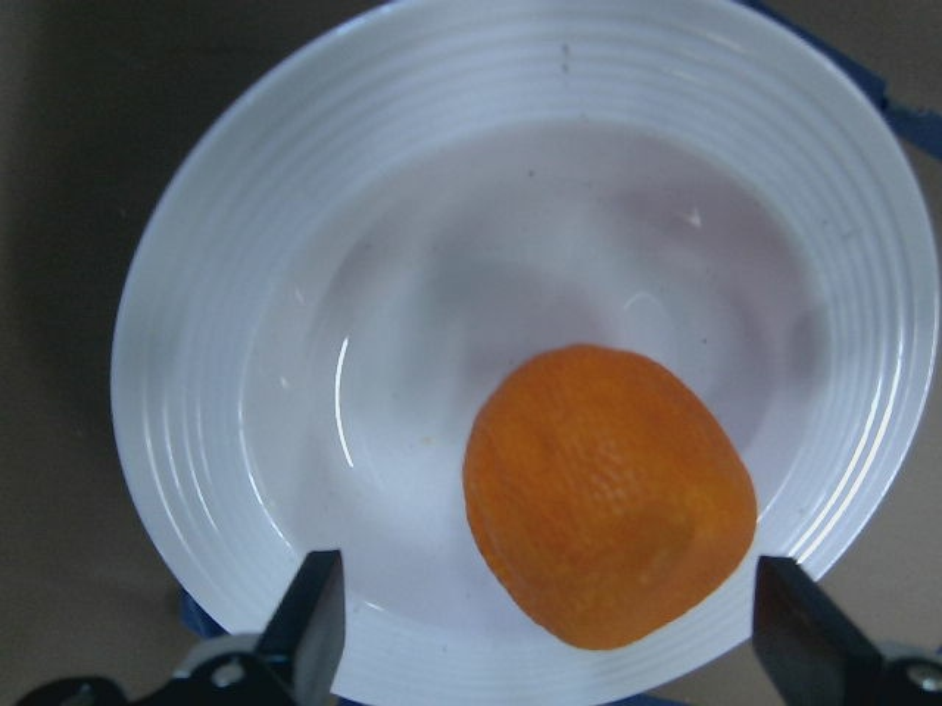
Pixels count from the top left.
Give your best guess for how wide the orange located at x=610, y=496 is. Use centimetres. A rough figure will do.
7cm

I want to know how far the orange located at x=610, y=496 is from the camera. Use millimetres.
159mm

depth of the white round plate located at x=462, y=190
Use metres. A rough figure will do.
0.17m

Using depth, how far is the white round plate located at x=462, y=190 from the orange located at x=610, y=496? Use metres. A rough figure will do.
0.08m

